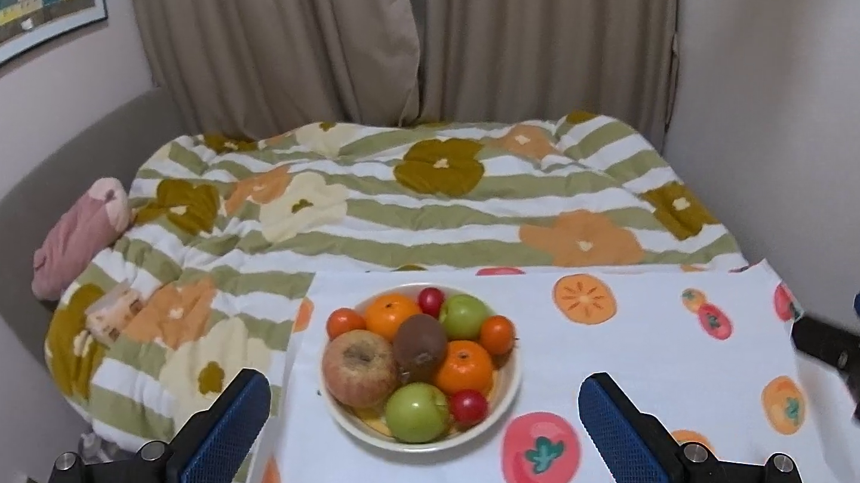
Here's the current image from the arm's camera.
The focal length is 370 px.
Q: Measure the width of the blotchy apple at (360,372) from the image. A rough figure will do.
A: Around 6 cm, I'd say.
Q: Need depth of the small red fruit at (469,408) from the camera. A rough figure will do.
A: The small red fruit at (469,408) sits about 29 cm away.
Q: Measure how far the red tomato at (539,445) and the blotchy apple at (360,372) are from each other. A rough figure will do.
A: roughly 18 cm
